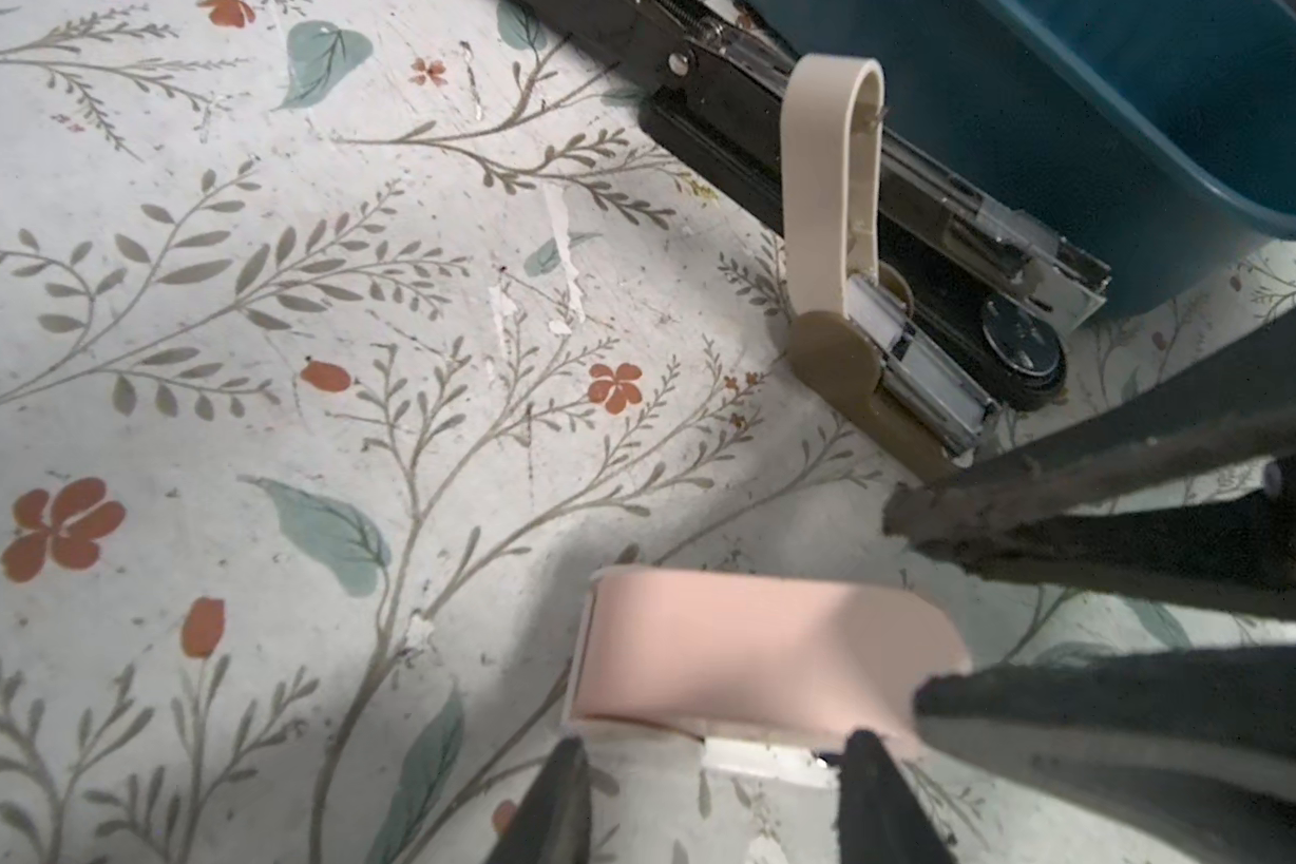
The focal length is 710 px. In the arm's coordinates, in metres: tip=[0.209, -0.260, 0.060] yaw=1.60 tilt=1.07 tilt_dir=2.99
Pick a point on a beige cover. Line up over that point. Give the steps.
Beige cover: at (830, 173)
Where the gripper would land: (621, 804)
Gap right in the picture ≈ 0.026 m
Gap up in the picture ≈ 0.107 m
Picture right, in the arm's axes = (cos(yaw), sin(yaw)) = (cos(1.60), sin(1.60)) = (-0.029, 1.000)
Picture up, in the arm's axes = (-sin(yaw), cos(yaw)) = (-1.000, -0.029)
Move = gap right × picture right + gap up × picture up = 0.026 × (-0.029, 1.000) + 0.107 × (-1.000, -0.029) = (-0.108, 0.023) m
Goal = tip + move = (0.209, -0.260) + (-0.108, 0.023) = (0.101, -0.237) m
Distance to move = √((-0.108)² + 0.023²) = 0.110 m
Lined up already (within 0.02 m)? 0.110 ≥ 0.02, so no
